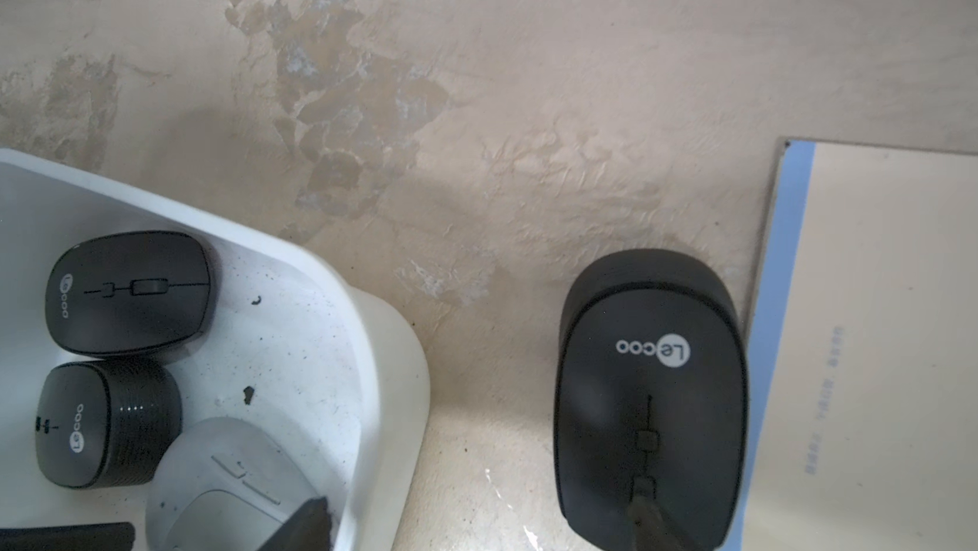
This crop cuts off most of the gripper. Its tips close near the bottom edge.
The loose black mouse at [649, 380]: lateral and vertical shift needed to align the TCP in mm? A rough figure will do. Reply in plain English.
Just 51 mm right and 13 mm up.
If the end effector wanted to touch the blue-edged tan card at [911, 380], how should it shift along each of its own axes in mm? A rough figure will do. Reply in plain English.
I'd say 135 mm right, 12 mm up and 40 mm forward.
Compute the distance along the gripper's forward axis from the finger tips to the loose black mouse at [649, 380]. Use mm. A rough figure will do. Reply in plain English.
Still 37 mm.
